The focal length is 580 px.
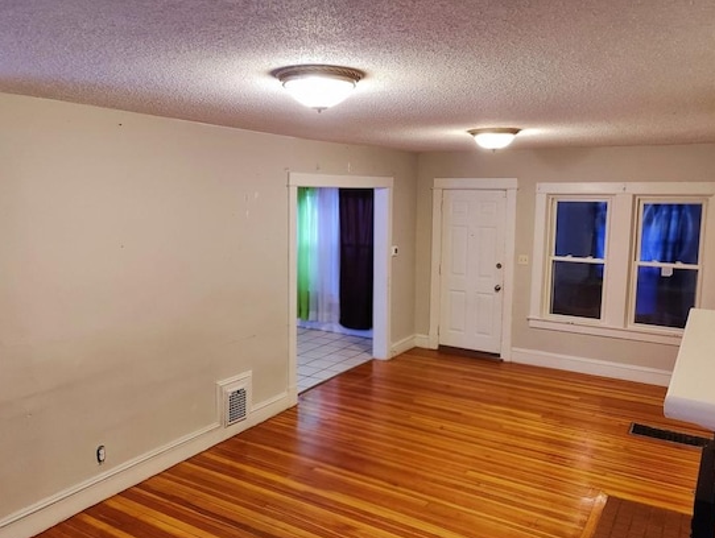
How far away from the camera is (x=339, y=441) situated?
171 inches

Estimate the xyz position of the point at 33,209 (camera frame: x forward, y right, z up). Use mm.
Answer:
(2983, -1681, 311)

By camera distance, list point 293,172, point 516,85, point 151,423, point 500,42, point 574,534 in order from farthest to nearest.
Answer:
point 293,172 > point 151,423 > point 574,534 > point 516,85 > point 500,42

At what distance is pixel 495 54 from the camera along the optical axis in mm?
1995

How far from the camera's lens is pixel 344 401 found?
5.17m

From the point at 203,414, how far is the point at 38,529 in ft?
4.12

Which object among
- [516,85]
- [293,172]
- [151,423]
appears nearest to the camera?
[516,85]

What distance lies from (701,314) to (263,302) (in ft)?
9.85

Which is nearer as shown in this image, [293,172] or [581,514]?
[581,514]

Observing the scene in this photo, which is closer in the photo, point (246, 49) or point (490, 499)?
point (246, 49)

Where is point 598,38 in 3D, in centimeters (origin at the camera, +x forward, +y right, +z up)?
(178, 73, 70)

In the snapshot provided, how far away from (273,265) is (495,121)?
2.04m

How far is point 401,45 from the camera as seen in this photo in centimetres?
187

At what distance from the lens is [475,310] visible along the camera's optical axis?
21.7 feet

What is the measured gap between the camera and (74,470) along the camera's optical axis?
10.8ft

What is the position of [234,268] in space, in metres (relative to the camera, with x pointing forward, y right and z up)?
(4.30, -0.92, 0.01)

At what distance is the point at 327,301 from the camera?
7856mm

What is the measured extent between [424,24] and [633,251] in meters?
4.81

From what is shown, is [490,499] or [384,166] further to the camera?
[384,166]

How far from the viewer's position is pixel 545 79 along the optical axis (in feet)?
7.89

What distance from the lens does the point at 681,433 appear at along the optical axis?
4538mm

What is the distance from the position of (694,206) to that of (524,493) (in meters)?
3.49

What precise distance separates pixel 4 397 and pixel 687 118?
13.5 ft
